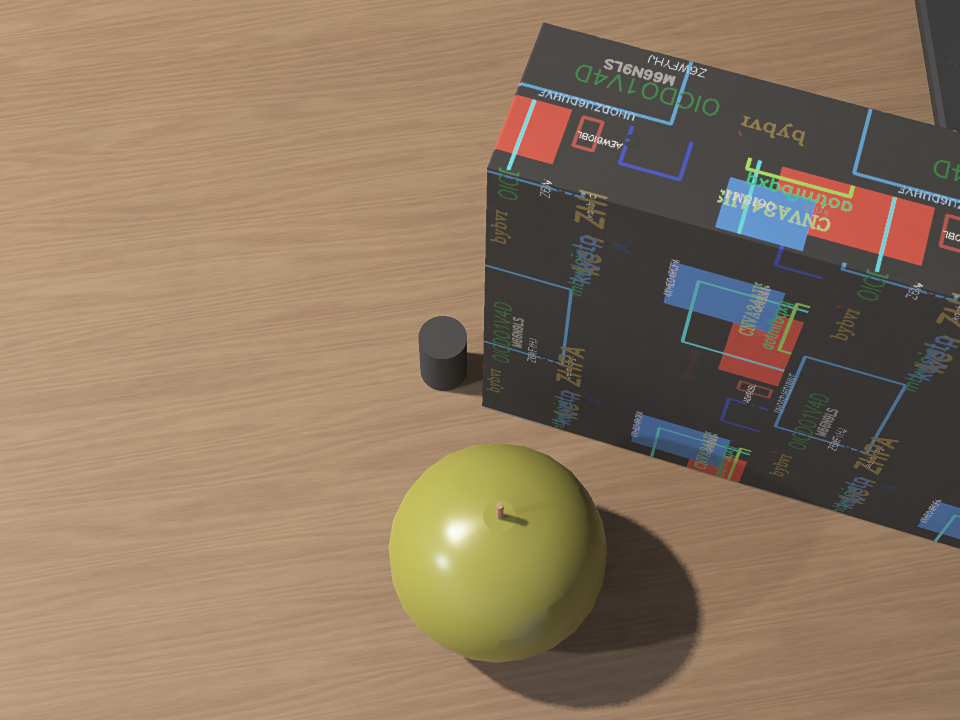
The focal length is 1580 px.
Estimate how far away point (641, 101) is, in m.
0.48
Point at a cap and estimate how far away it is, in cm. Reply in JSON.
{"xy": [443, 353], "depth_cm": 60.7}
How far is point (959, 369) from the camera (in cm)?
49.0
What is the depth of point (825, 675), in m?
0.58
